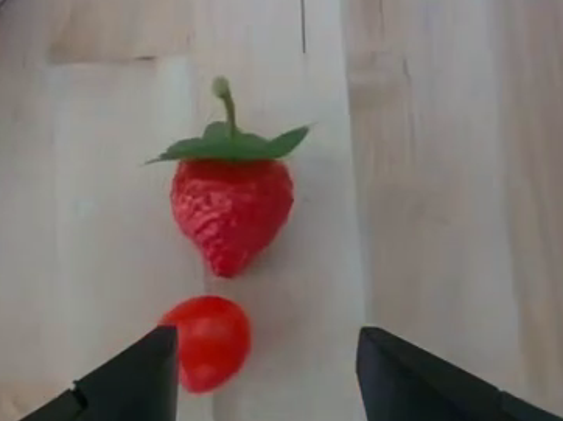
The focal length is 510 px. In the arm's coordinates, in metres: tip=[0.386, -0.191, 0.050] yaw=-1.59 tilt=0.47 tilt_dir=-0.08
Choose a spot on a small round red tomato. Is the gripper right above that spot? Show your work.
Small round red tomato: at (210, 322)
Where the gripper would land: (256, 341)
Error right in the picture ≈ -0.013 m
Error up in the picture ≈ 0.005 m
Picture right, in the arm's axes = (cos(yaw), sin(yaw)) = (cos(-1.59), sin(-1.59)) = (-0.019, -1.000)
Picture up, in the arm's axes = (-sin(yaw), cos(yaw)) = (1.000, -0.019)
Move = error right × picture right + error up × picture up = -0.013 × (-0.019, -1.000) + 0.005 × (1.000, -0.019) = (0.005, 0.013) m
Goal = tip + move = (0.386, -0.191) + (0.005, 0.013) = (0.391, -0.178) m
Distance to move = √(0.005² + 0.013²) = 0.014 m
Lined up (within 0.02 m)? 0.014 < 0.02, so yes
